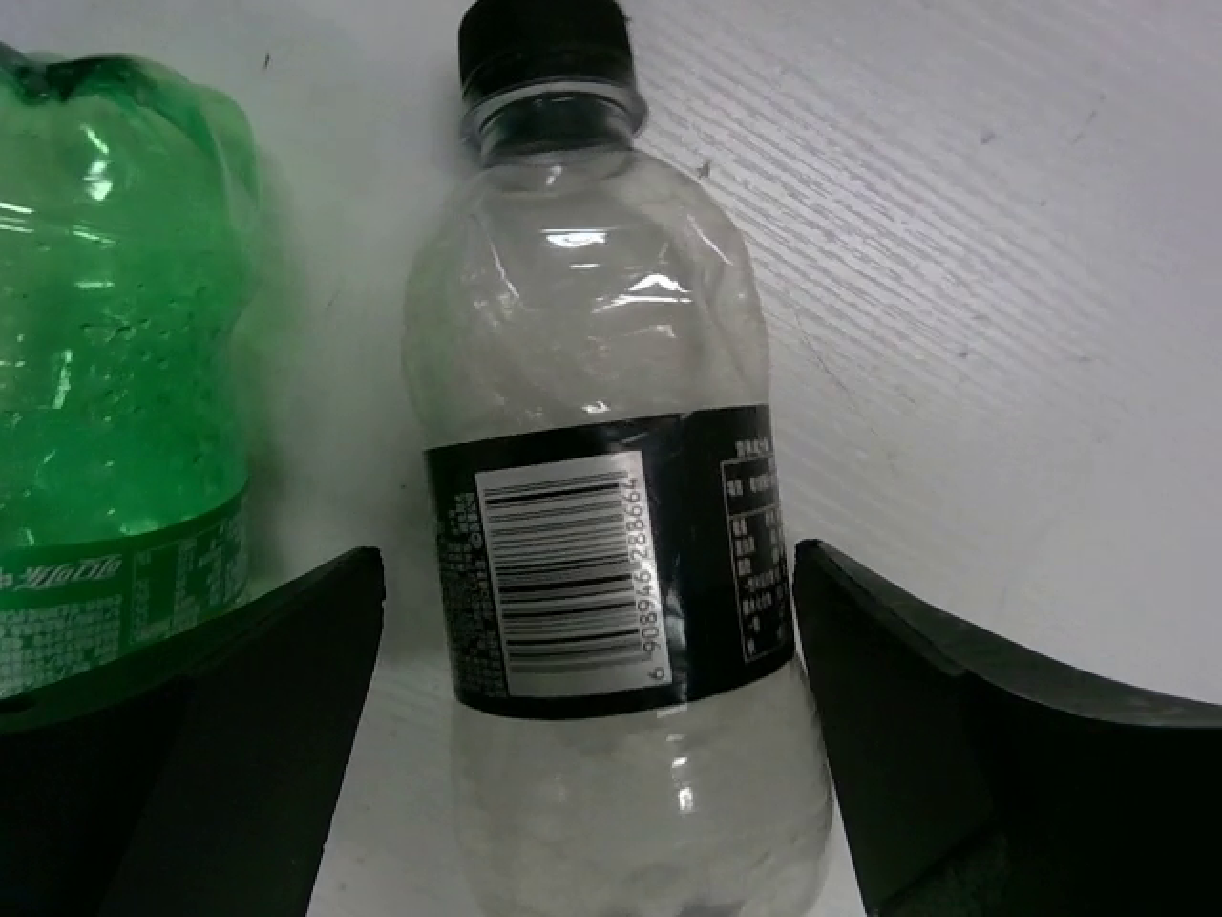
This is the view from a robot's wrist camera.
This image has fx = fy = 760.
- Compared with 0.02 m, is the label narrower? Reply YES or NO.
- NO
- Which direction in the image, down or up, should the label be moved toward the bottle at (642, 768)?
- down
